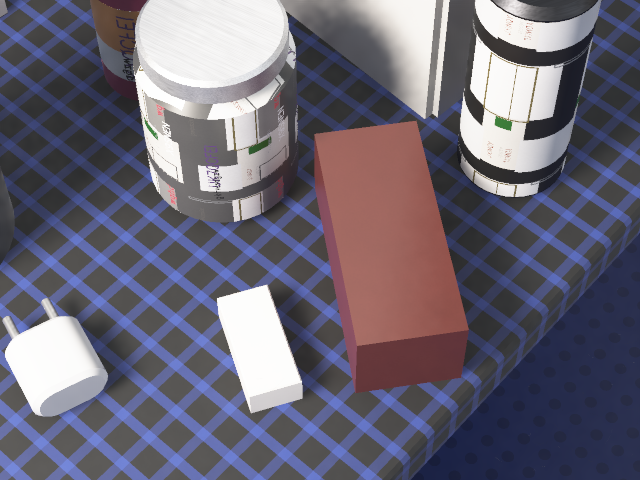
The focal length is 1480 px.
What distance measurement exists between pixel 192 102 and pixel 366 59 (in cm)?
14.4

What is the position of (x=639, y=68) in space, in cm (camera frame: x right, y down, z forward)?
(16.5, -8.8, 76.6)

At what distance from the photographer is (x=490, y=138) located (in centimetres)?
68.5

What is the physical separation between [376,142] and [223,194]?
7.5 cm

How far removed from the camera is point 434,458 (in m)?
1.459

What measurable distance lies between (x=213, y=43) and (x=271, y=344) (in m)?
0.134

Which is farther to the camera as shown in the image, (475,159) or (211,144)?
(475,159)

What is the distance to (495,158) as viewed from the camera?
694 mm

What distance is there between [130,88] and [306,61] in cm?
9.2

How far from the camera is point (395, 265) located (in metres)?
0.649

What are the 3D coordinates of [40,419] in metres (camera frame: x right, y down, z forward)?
(-0.123, 0.079, 0.655)

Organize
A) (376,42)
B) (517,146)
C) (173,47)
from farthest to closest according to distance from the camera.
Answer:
(376,42)
(517,146)
(173,47)

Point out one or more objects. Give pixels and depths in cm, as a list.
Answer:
- jar (218,104): 63.9 cm

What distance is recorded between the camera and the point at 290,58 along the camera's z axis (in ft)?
2.154

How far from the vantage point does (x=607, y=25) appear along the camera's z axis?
782 millimetres

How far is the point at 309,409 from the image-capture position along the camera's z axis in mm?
658

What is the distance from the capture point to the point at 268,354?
654 mm
